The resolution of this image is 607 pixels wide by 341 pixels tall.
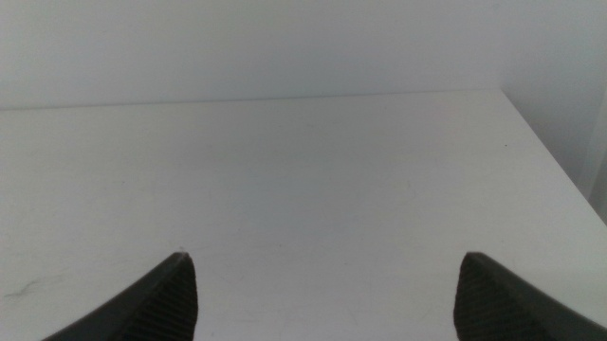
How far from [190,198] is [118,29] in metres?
0.315

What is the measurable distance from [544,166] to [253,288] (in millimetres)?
323

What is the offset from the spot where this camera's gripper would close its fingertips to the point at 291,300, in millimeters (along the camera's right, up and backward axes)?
(-11, -62, -197)

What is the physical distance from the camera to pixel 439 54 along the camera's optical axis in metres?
0.596

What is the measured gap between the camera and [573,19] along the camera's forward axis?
0.560 metres

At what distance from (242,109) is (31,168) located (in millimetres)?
274

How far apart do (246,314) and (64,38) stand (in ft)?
1.703

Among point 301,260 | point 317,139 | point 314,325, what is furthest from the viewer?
point 317,139

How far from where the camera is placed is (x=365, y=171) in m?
0.456

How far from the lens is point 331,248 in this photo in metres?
0.360

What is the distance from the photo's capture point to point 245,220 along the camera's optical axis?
40.0cm

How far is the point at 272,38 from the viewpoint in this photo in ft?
1.957

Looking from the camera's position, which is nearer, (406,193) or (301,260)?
(301,260)

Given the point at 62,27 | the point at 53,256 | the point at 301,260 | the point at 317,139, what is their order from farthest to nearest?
the point at 62,27
the point at 317,139
the point at 53,256
the point at 301,260

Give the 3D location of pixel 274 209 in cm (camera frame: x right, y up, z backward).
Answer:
(-2.2, -3.6, -41.1)

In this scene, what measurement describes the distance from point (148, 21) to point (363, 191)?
15.46 inches

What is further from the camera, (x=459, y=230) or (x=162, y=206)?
(x=162, y=206)

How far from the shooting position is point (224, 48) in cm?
60.9

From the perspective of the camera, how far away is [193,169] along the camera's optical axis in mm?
487

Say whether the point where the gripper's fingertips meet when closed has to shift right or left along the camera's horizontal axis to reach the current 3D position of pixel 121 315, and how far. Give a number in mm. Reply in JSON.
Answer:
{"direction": "left", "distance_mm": 41}

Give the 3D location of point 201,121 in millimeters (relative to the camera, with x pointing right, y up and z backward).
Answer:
(-133, 71, -595)

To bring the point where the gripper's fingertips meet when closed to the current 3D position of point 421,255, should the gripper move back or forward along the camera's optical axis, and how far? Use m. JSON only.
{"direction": "forward", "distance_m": 0.228}

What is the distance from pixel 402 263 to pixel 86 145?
42.9 centimetres

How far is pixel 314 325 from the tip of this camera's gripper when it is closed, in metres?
0.192

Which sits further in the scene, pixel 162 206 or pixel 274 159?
pixel 274 159

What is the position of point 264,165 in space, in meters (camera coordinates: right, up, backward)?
(-0.037, 0.008, -0.483)

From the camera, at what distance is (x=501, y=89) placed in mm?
618
